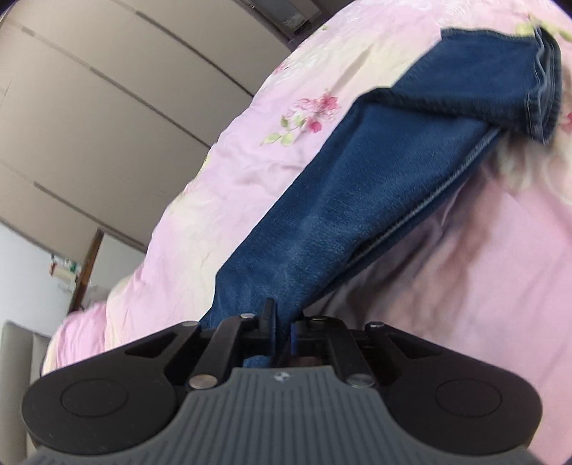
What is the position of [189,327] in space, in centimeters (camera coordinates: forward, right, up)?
(8.4, -3.3, -3.1)

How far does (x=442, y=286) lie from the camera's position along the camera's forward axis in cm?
13.0

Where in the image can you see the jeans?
[357, 186]

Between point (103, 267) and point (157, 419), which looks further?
point (103, 267)

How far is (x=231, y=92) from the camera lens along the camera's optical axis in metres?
1.454

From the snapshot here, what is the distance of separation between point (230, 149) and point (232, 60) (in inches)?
52.90

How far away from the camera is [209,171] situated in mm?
448

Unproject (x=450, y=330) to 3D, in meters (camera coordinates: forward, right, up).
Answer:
(0.114, 0.088, -0.049)

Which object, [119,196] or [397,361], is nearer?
[397,361]

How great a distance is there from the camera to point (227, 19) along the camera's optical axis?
1.175 meters

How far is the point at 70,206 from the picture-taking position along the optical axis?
4.510 ft

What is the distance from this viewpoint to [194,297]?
0.307m

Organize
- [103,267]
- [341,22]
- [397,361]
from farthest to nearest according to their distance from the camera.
[103,267] → [341,22] → [397,361]

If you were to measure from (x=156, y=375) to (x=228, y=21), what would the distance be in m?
1.795

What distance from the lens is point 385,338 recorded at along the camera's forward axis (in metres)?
0.077

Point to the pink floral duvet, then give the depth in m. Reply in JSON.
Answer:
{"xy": [271, 121], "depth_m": 0.365}

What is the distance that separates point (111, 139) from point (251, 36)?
1.082m

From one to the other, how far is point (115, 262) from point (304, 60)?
1.660 metres

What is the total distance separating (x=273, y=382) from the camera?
55 millimetres
